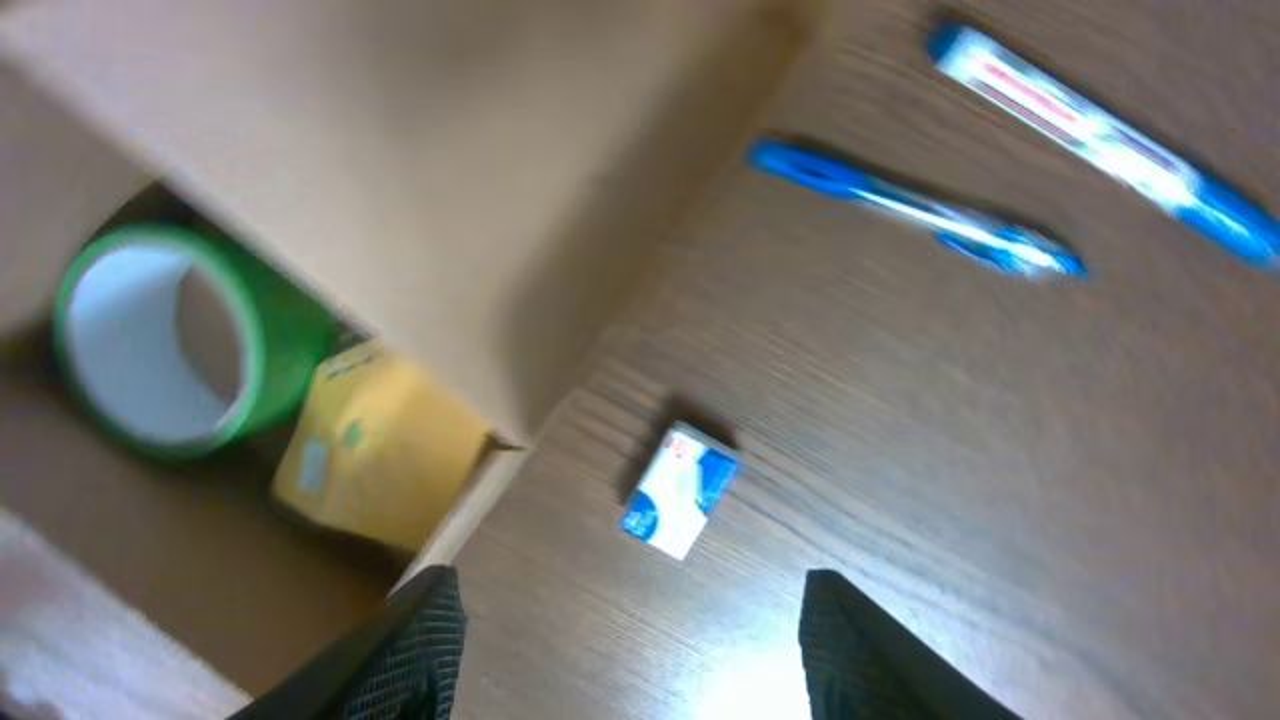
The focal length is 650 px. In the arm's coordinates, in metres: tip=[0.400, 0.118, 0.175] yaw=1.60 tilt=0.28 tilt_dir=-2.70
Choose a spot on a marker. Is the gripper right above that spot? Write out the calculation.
Marker: at (1193, 197)
Going straight down, the gripper lands at: (687, 368)
Offset right in the picture ≈ 0.177 m
Offset up in the picture ≈ 0.069 m
Picture right, in the arm's axes = (cos(yaw), sin(yaw)) = (cos(1.60), sin(1.60)) = (-0.029, 1.000)
Picture up, in the arm's axes = (-sin(yaw), cos(yaw)) = (-1.000, -0.029)
Move = offset right * picture right + offset up * picture up = 0.177 * (-0.029, 1.000) + 0.069 * (-1.000, -0.029) = (-0.074, 0.175) m
Target = tip + move = (0.400, 0.118) + (-0.074, 0.175) = (0.326, 0.293) m
Length of the move = sqrt((-0.074)^2 + 0.175^2) = 0.190 m
Lined up (within 0.02 m)? 0.190 >= 0.02, so no
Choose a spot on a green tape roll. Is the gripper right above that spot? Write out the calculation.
Green tape roll: at (157, 403)
Going straight down, the gripper lands at: (687, 368)
Offset right in the picture ≈ -0.226 m
Offset up in the picture ≈ -0.016 m
Picture right, in the arm's axes = (cos(yaw), sin(yaw)) = (cos(1.60), sin(1.60)) = (-0.029, 1.000)
Picture up, in the arm's axes = (-sin(yaw), cos(yaw)) = (-1.000, -0.029)
Move = offset right * picture right + offset up * picture up = -0.226 * (-0.029, 1.000) + (-0.016) * (-1.000, -0.029) = (0.023, -0.226) m
Target = tip + move = (0.400, 0.118) + (0.023, -0.226) = (0.423, -0.108) m
Length of the move = sqrt(0.023^2 + (-0.226)^2) = 0.227 m
Lined up (within 0.02 m)? 0.227 >= 0.02, so no
